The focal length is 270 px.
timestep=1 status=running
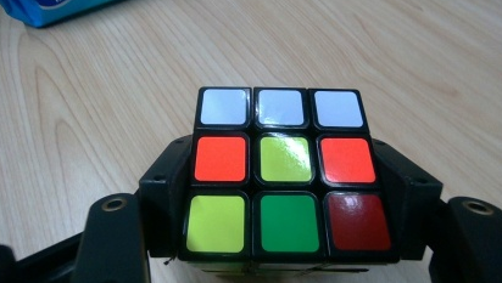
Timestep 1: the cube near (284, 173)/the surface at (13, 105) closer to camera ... The cube near (284, 173).
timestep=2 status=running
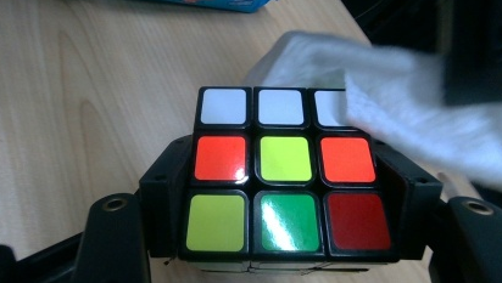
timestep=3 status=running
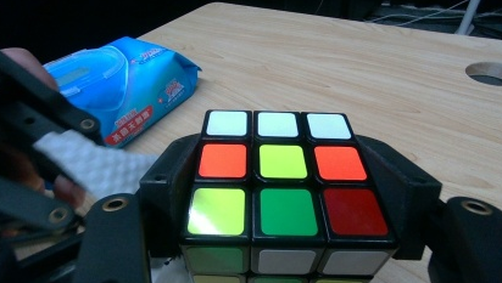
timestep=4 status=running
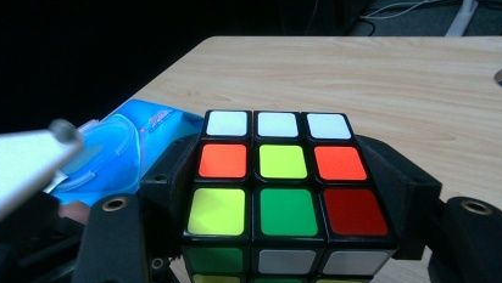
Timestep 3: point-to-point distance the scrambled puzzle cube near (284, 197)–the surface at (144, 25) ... 81.9 centimetres.
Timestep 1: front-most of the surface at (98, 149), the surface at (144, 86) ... The surface at (98, 149).
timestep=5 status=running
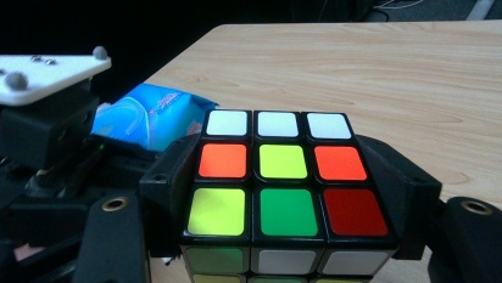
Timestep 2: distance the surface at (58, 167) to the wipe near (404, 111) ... 15.5 centimetres.
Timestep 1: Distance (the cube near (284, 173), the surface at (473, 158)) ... 14.1 centimetres.
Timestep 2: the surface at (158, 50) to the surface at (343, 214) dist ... 17.8 centimetres.
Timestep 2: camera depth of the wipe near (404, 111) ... 10.5 centimetres.
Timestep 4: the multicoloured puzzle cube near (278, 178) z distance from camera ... 8.7 centimetres.
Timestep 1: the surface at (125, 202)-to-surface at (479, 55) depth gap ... 13.4 centimetres.
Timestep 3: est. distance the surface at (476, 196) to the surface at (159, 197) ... 22.9 centimetres.
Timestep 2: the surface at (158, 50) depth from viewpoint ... 19.3 centimetres.
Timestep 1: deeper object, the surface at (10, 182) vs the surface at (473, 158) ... The surface at (473, 158).
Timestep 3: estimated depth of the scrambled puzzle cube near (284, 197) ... 6.7 centimetres.
